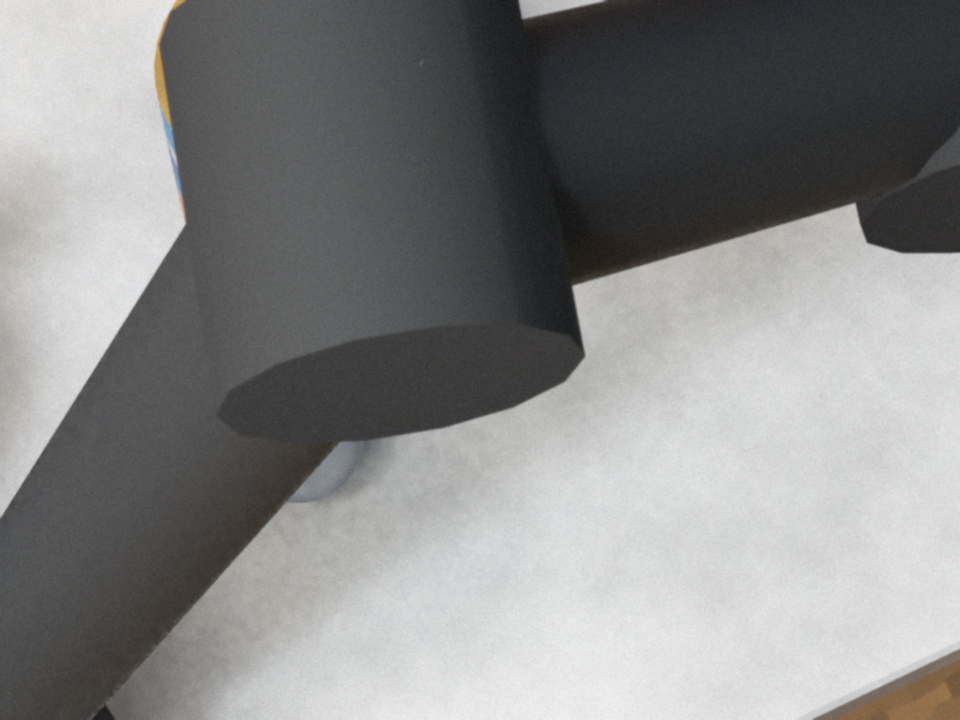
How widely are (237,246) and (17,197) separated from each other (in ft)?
1.79

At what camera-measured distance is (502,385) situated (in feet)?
1.75

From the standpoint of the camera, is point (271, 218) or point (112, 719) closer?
point (271, 218)

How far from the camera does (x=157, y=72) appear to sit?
941 mm

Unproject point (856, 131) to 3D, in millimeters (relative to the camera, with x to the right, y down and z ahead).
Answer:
(66, -40, 574)

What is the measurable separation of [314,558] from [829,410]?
0.17 m

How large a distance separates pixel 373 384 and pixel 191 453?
0.08 metres

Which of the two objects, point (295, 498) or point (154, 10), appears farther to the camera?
point (154, 10)

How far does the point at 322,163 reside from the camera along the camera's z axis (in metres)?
0.50

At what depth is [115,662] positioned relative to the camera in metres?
0.73

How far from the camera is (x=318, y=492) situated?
991 mm

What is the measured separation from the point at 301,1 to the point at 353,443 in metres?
0.49

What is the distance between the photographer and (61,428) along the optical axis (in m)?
0.66

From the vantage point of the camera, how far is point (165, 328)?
0.57 m

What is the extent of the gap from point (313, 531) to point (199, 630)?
4.6 centimetres

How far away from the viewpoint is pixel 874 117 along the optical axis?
57.6cm

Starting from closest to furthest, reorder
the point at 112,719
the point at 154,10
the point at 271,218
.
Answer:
the point at 271,218, the point at 112,719, the point at 154,10

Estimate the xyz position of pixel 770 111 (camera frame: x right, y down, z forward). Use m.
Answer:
(0.049, -0.042, 0.559)

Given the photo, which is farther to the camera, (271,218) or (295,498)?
(295,498)

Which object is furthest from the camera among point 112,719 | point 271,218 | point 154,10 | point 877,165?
point 154,10

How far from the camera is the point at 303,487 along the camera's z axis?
0.99 metres

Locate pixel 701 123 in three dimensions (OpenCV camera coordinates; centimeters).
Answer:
(3.7, -3.9, 54.8)

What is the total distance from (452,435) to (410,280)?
0.53m
